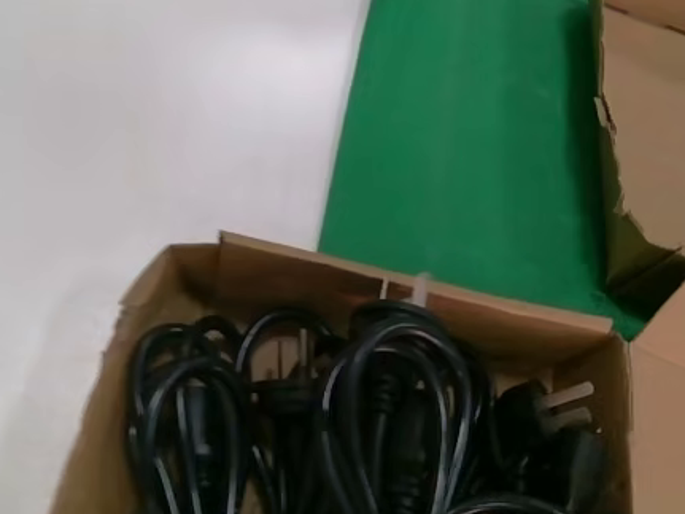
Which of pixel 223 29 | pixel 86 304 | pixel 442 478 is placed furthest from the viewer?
pixel 223 29

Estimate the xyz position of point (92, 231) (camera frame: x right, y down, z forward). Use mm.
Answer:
(-121, -12, 300)

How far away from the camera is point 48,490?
9.68 inches

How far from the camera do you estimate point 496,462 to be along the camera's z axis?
266 millimetres

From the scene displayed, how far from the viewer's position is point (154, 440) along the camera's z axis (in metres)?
0.227

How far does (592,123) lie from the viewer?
16.18 inches

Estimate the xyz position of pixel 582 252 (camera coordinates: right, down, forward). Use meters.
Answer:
(0.138, -0.003, 0.361)

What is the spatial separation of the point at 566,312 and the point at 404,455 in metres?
0.108

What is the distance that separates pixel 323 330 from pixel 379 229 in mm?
75

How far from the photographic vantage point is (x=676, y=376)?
0.931ft

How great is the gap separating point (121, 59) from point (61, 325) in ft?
0.522

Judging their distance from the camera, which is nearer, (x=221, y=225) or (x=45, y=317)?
(x=45, y=317)

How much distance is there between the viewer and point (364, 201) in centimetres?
34.0

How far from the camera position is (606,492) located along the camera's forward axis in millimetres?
255

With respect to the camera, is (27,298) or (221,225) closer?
(27,298)

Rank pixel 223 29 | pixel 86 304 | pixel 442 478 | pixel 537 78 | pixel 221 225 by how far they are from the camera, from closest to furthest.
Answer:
1. pixel 442 478
2. pixel 86 304
3. pixel 221 225
4. pixel 223 29
5. pixel 537 78

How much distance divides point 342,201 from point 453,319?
0.323ft

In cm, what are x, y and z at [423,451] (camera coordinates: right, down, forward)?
(2.8, 6.6, 21.2)

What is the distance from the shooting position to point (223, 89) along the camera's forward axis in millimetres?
356

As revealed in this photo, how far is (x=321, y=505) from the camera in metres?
0.236

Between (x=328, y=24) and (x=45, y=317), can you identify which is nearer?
(x=45, y=317)

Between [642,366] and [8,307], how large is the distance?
0.930ft

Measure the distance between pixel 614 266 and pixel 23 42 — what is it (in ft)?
1.132
